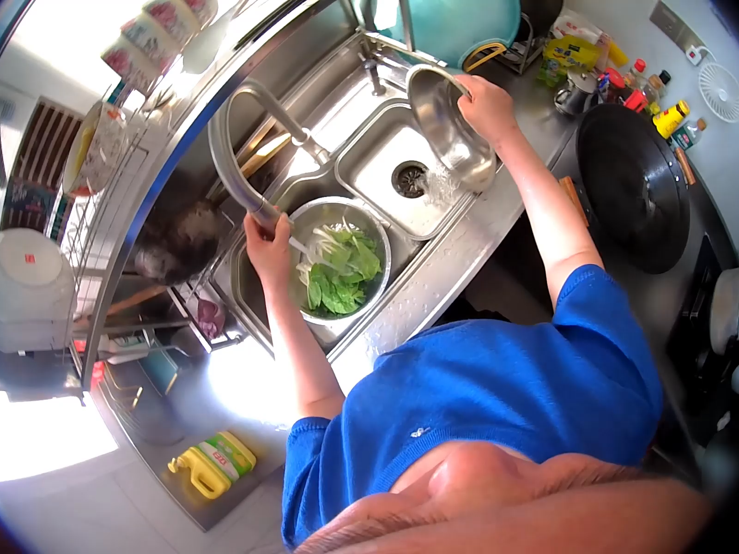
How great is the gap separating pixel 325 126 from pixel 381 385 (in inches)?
24.42

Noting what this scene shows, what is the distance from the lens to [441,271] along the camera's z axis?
58.8cm

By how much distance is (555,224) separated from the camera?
32.1 cm

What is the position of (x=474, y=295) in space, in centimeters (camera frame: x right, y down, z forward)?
(44.8, 8.3, 115.6)

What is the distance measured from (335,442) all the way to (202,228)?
453mm

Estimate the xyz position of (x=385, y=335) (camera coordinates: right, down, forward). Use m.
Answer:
(0.036, 0.126, 0.606)

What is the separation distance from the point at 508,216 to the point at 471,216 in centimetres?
8.9

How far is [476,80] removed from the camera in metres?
0.32

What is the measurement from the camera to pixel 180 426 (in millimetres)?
614

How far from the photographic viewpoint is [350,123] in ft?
2.12

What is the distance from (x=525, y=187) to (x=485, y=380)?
0.875 ft

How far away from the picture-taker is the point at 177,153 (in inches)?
7.61

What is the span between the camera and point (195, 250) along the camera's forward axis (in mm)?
485

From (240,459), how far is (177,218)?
62.7 centimetres

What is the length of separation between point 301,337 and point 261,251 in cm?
14.5

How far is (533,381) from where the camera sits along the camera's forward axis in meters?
0.20

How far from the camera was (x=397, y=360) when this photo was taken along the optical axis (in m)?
0.37

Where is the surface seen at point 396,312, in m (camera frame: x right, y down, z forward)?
(0.058, 0.076, 0.603)
